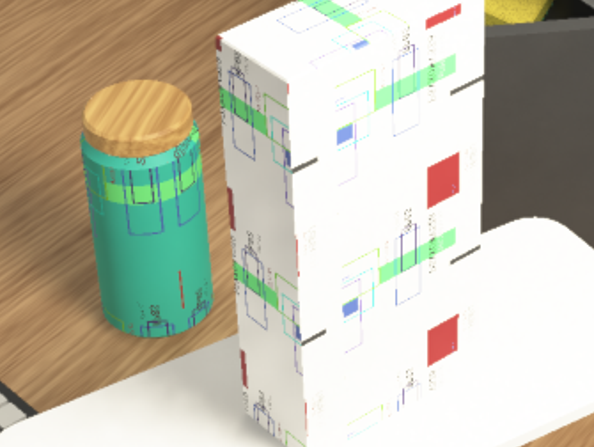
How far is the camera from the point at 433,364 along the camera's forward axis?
77.1 centimetres

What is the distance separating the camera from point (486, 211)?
1.119 metres

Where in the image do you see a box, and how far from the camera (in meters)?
[355, 197], 0.694 meters

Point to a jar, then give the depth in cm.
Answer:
(148, 208), 113.6 cm

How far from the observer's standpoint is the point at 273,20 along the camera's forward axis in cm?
67.7

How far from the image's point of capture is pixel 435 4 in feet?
2.234

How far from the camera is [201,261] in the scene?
1.183m
